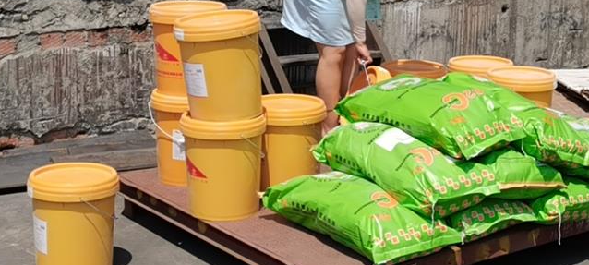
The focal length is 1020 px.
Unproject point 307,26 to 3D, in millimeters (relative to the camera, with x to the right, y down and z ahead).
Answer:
(75, -586, 5623)

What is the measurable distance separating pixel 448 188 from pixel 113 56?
301cm

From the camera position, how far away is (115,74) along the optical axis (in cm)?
651

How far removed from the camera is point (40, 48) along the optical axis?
6202mm

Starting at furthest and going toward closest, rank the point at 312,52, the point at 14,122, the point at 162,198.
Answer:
the point at 312,52 > the point at 14,122 > the point at 162,198

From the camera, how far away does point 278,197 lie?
4.47 metres

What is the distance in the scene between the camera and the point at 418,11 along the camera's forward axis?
7907 millimetres

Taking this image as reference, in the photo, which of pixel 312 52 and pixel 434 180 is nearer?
pixel 434 180

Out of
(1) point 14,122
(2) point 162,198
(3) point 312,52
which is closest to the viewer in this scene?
(2) point 162,198

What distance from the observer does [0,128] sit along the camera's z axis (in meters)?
6.21

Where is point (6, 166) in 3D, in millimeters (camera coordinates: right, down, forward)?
(-1638, 193, 5879)

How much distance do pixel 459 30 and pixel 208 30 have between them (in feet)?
13.9

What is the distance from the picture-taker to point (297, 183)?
4.47m

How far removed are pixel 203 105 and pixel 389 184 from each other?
885 mm

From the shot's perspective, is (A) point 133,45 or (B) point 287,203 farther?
(A) point 133,45

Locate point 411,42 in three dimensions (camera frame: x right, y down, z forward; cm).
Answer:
(91, -71, 792)

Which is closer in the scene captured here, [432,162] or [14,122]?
[432,162]

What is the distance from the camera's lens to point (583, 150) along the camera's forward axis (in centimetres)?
454

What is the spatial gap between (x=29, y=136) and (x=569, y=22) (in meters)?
4.97

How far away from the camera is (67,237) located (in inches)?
172

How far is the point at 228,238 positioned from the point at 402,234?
841 mm

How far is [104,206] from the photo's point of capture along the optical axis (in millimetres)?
4362

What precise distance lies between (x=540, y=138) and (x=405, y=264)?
33.3 inches
